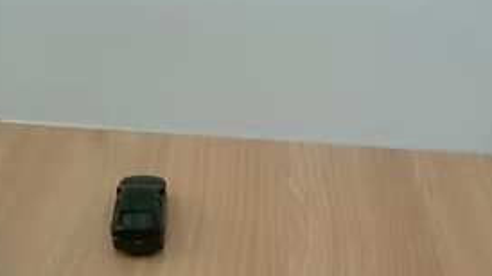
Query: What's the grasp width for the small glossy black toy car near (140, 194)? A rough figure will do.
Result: Approximately 0.03 m
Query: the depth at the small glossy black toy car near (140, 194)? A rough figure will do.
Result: Approximately 0.38 m
